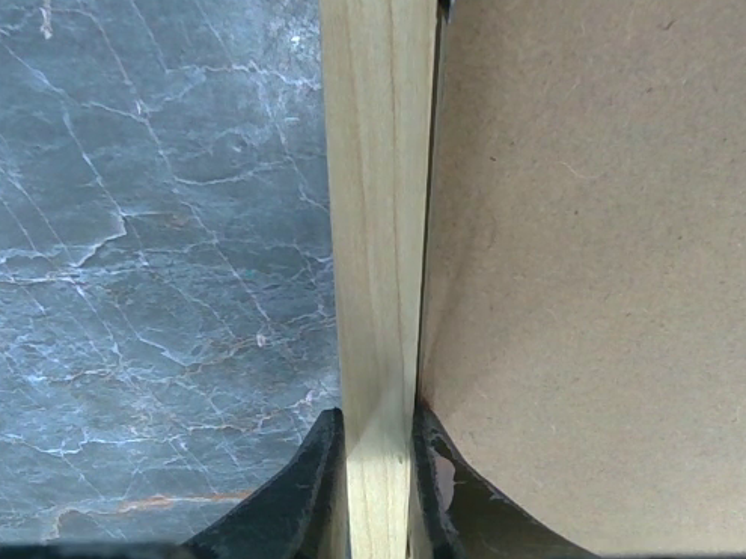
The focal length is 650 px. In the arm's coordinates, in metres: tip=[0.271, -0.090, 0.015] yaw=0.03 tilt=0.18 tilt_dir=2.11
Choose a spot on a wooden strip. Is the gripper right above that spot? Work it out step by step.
Wooden strip: at (376, 14)
Spot straight below the gripper: (380, 425)
Offset right in the image ≈ 0.001 m
Offset up in the image ≈ 0.089 m
Image right, in the arm's axes = (cos(yaw), sin(yaw)) = (cos(0.03), sin(0.03)) = (1.000, 0.030)
Image up, in the arm's axes = (-sin(yaw), cos(yaw)) = (-0.030, 1.000)
Move = offset right * image right + offset up * image up = 0.001 * (1.000, 0.030) + 0.089 * (-0.030, 1.000) = (-0.002, 0.089) m
Goal = tip + move = (0.271, -0.090) + (-0.002, 0.089) = (0.269, -0.001) m
Length of the move = sqrt((-0.002)^2 + 0.089^2) = 0.089 m
Lined up (within 0.02 m)? 0.089 >= 0.02, so no
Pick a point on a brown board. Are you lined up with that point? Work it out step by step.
Brown board: at (718, 375)
Spot straight below the gripper: (380, 425)
Offset right in the image ≈ 0.069 m
Offset up in the image ≈ 0.020 m
Image right, in the arm's axes = (cos(yaw), sin(yaw)) = (cos(0.03), sin(0.03)) = (1.000, 0.030)
Image up, in the arm's axes = (-sin(yaw), cos(yaw)) = (-0.030, 1.000)
Move = offset right * image right + offset up * image up = 0.069 * (1.000, 0.030) + 0.020 * (-0.030, 1.000) = (0.068, 0.022) m
Goal = tip + move = (0.271, -0.090) + (0.068, 0.022) = (0.339, -0.068) m
Length of the move = sqrt(0.068^2 + 0.022^2) = 0.071 m
Lined up (within 0.02 m)? 0.071 >= 0.02, so no
